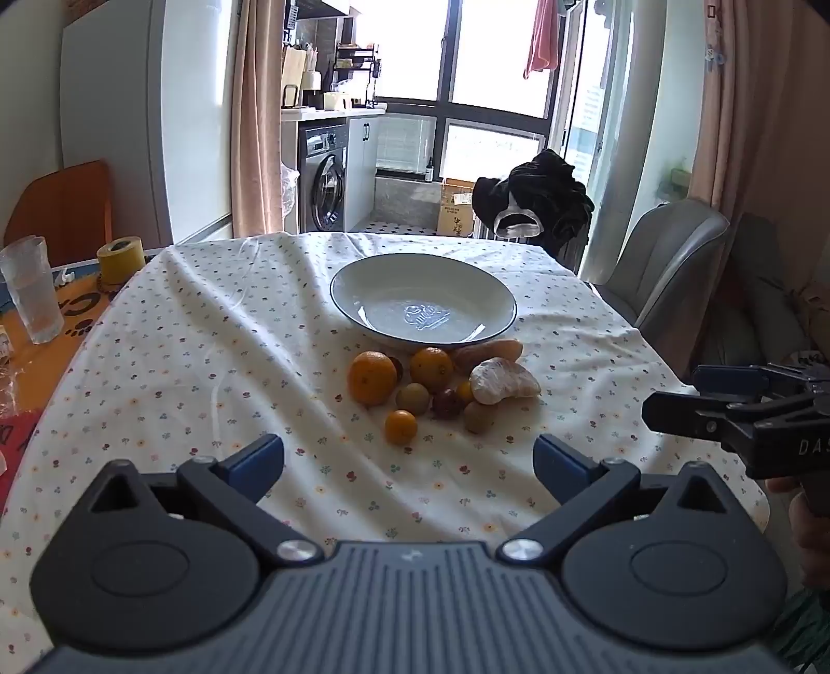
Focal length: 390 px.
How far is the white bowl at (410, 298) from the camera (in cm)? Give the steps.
Real size ≈ 20.4 cm
Edge pixels: (331, 296), (516, 304)
Apparent size = √((516 − 331)² + (304 − 296)²) = 185 px
Depth = focal length × real size ÷ apparent size = 390 × 20.4 ÷ 185 = 43.0 cm
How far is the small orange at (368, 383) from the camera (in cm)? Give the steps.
Real size ≈ 4.5 cm
Edge pixels: (359, 402), (383, 354)
Apparent size = √((383 − 359)² + (402 − 354)²) = 54 px
Depth = focal length × real size ÷ apparent size = 390 × 4.5 ÷ 54 = 32.5 cm
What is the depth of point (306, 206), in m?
1.744
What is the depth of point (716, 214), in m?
0.855
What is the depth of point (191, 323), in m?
0.395
